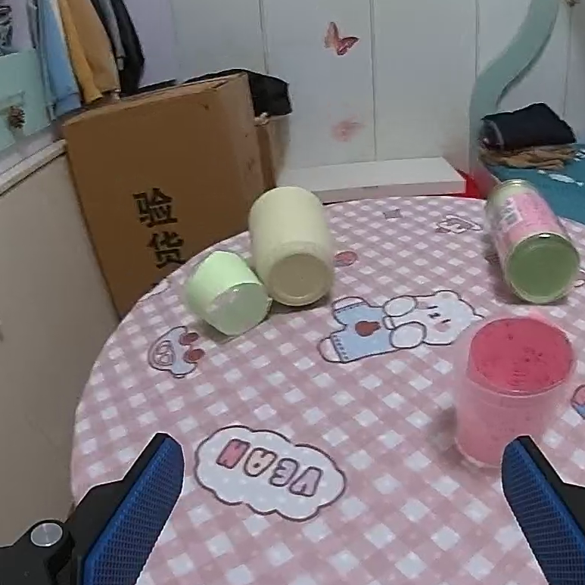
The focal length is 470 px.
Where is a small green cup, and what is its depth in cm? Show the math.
Position in the image: (224, 301)
Endpoints: (197, 264), (257, 324)
Apparent span = √((257 − 197)² + (324 − 264)²) = 85 px
Real span ≈ 7.1 cm
Distance = focal length × real span / apparent span = 470 × 7.1 / 85 = 39.3 cm
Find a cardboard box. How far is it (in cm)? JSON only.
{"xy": [169, 191], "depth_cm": 107.5}
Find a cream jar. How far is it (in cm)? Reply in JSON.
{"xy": [289, 256], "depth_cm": 37.1}
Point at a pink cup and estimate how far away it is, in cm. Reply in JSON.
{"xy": [512, 389], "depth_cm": 22.5}
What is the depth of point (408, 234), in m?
0.512
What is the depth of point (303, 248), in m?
0.372
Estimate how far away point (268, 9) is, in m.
1.416
